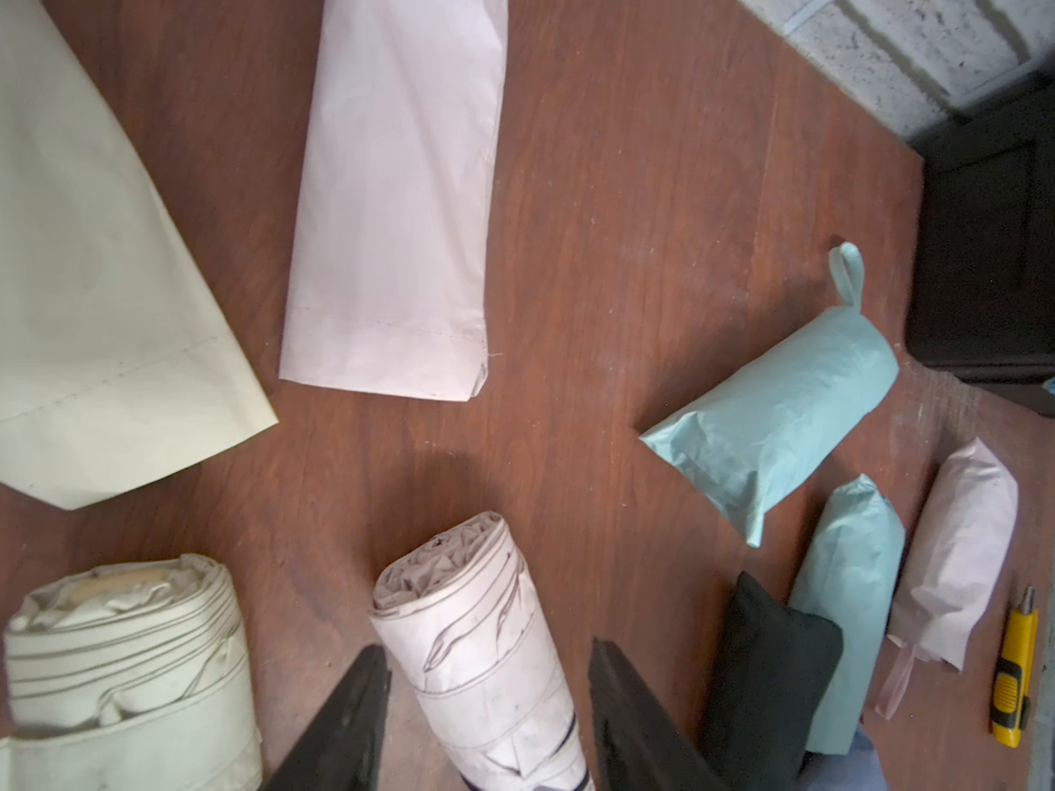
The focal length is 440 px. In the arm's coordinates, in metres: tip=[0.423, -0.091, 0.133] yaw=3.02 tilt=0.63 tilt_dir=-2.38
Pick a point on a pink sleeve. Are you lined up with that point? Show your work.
Pink sleeve: at (397, 205)
Going straight down, the gripper lands at: (385, 525)
Error right in the image ≈ 0.000 m
Error up in the image ≈ 0.127 m
Image right, in the arm's axes = (cos(yaw), sin(yaw)) = (cos(3.02), sin(3.02)) = (-0.993, 0.121)
Image up, in the arm's axes = (-sin(yaw), cos(yaw)) = (-0.121, -0.993)
Move = error right * image right + error up * image up = 0.000 * (-0.993, 0.121) + 0.127 * (-0.121, -0.993) = (-0.015, -0.126) m
Target = tip + move = (0.423, -0.091) + (-0.015, -0.126) = (0.408, -0.217) m
Length of the move = sqrt((-0.015)^2 + (-0.126)^2) = 0.127 m
Lined up (within 0.02 m)? 0.127 >= 0.02, so no
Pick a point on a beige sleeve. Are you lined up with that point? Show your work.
Beige sleeve: at (40, 240)
Going straight down, the gripper lands at: (385, 525)
Error right in the image ≈ -0.103 m
Error up in the image ≈ 0.095 m
Image right, in the arm's axes = (cos(yaw), sin(yaw)) = (cos(3.02), sin(3.02)) = (-0.993, 0.121)
Image up, in the arm's axes = (-sin(yaw), cos(yaw)) = (-0.121, -0.993)
Move = error right * image right + error up * image up = -0.103 * (-0.993, 0.121) + 0.095 * (-0.121, -0.993) = (0.091, -0.107) m
Target = tip + move = (0.423, -0.091) + (0.091, -0.107) = (0.514, -0.198) m
Length of the move = sqrt(0.091^2 + (-0.107)^2) = 0.140 m
Lined up (within 0.02 m)? 0.140 >= 0.02, so no
